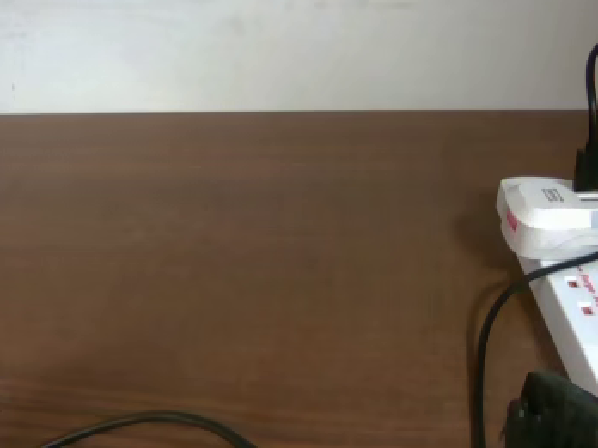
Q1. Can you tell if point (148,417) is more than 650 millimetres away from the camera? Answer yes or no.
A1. No

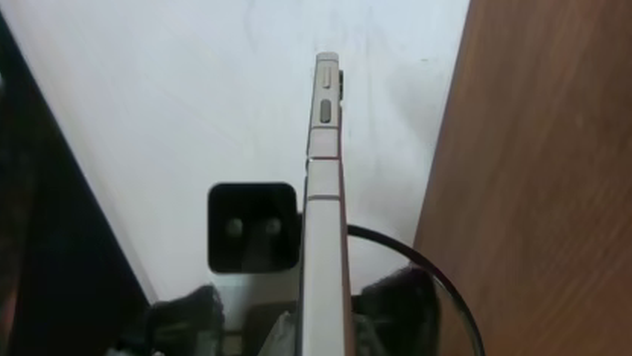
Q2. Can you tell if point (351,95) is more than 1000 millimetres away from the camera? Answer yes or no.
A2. No

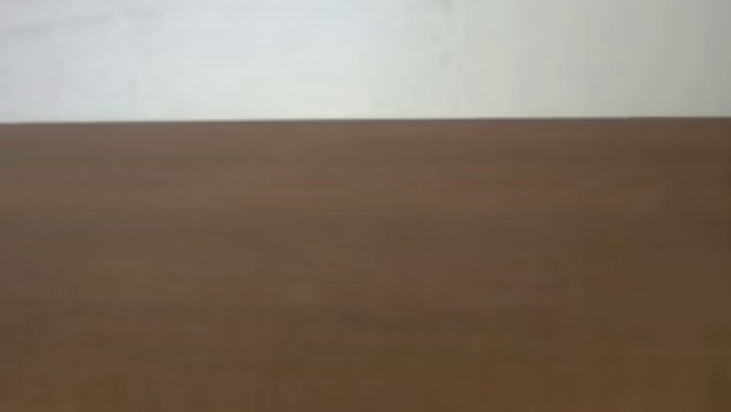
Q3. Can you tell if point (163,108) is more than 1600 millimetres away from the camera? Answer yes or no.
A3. No

